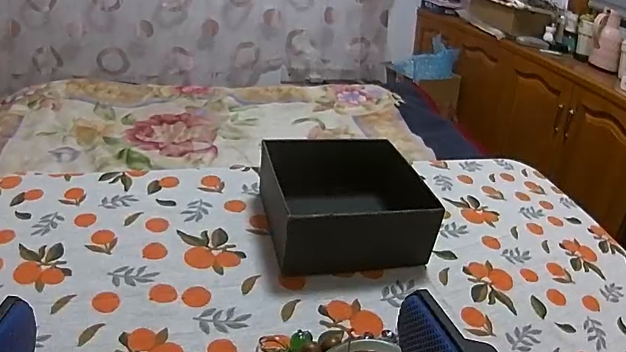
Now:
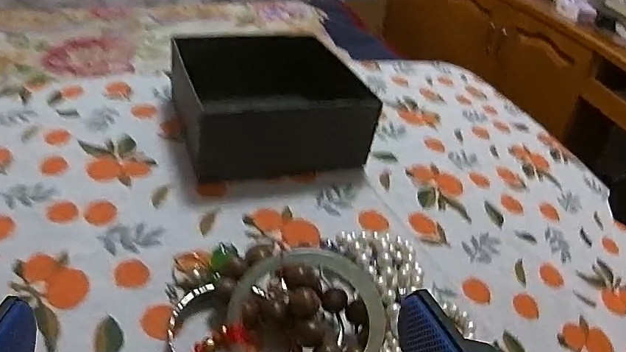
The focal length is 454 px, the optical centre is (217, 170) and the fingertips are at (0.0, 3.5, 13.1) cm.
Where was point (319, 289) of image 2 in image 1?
out of view
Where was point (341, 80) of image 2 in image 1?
[410, 185]
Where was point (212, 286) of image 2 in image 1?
out of view
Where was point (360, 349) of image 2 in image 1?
out of view
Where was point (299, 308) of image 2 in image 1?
out of view
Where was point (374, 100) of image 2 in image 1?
[438, 207]
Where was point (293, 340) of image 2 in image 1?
out of view
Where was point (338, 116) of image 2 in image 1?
[405, 220]
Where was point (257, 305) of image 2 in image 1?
out of view
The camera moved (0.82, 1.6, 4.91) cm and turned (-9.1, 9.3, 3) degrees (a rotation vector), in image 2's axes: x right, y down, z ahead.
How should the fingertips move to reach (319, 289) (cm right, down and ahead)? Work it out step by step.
Match in image 1: out of view, so can't triangulate
Estimated depth: about 20.7 cm
Right of the camera: about 4.9 cm
Down from the camera: about 5.7 cm
Offset = (right, down, depth) - fingertips = (4.9, 5.7, 20.7) - (0.0, 3.5, 13.1) = (4.9, 2.2, 7.6) cm
If I closed now, would that point be between the fingertips? no
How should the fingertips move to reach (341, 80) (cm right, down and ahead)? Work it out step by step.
Match in image 1: (410, 185)
Lens distortion: too large to triangulate
Estimated depth: about 34.5 cm
Right of the camera: about 9.8 cm
Down from the camera: about -7.1 cm
Offset = (right, down, depth) - fingertips = (9.8, -7.1, 34.5) - (0.0, 3.5, 13.1) = (9.8, -10.6, 21.4) cm
If I closed now, would that point be between the fingertips? no
